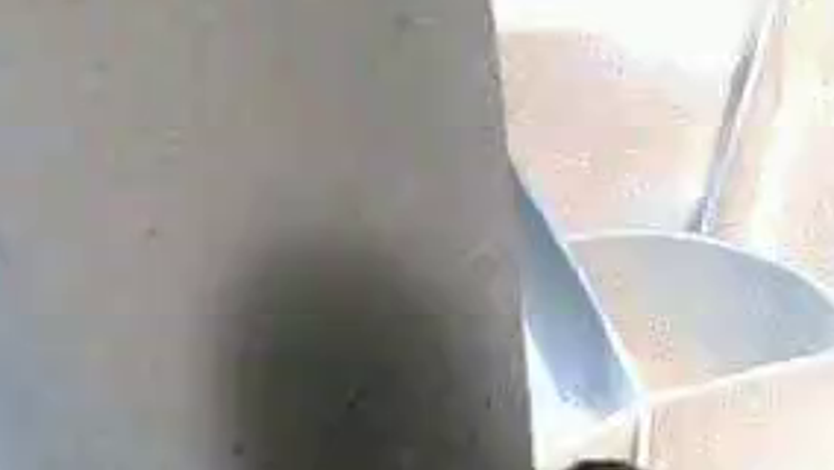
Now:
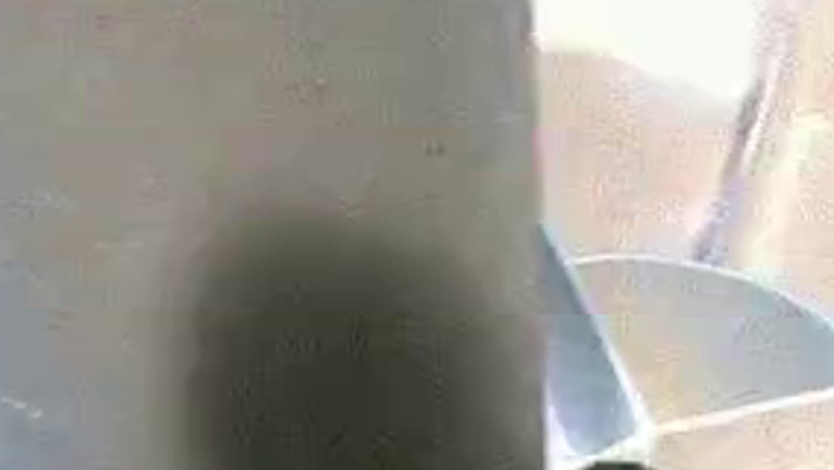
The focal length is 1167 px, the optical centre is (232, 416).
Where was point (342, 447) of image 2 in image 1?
moved
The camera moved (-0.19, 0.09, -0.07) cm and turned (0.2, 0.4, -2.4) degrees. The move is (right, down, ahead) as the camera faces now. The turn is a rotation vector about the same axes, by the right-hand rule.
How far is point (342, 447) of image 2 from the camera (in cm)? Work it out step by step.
Same point in image 1: it moved, so can't triangulate
Depth by eye: about 7.2 cm
